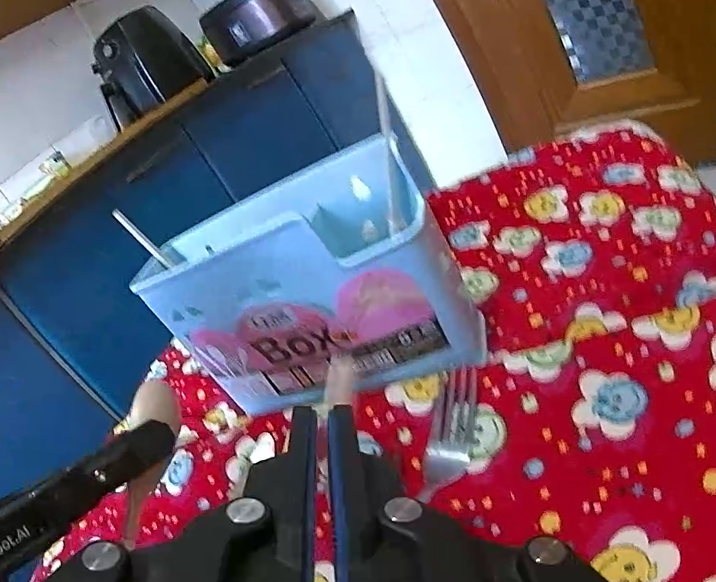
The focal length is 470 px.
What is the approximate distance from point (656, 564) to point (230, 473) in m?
0.26

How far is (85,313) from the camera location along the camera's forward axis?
65.2cm

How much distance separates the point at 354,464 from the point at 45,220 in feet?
2.35

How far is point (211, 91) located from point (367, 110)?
57.5 cm

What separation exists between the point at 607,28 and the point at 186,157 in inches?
44.35

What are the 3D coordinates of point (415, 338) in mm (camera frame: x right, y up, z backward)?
(33, -27, -267)

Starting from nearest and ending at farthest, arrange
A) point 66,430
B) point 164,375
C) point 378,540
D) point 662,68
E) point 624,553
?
point 378,540
point 624,553
point 164,375
point 66,430
point 662,68

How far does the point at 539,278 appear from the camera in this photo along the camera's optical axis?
31.4cm

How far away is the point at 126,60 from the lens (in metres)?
0.92

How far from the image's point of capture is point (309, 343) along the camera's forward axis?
0.906 ft

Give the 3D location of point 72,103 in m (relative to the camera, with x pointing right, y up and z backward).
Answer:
(-0.803, 0.546, -1.076)

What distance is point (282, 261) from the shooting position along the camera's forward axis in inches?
9.55

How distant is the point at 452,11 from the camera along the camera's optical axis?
114.4cm

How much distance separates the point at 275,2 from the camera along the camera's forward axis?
1.09 m

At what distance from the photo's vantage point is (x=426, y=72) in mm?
1347

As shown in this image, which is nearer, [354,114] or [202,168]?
[202,168]

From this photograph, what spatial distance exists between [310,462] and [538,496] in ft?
0.47

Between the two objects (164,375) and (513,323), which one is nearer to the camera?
(513,323)

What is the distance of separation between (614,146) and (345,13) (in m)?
1.16

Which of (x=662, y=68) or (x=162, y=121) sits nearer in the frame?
(x=162, y=121)

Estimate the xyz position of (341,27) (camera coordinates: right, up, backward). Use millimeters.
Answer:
(-34, 810, -1275)

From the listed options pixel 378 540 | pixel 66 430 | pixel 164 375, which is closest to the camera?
pixel 378 540

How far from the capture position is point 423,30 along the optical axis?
4.097 ft
